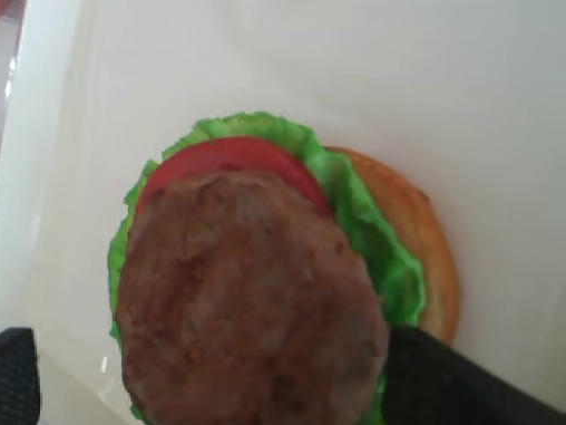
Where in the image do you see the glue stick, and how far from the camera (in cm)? No glue stick in view, so I can't say.
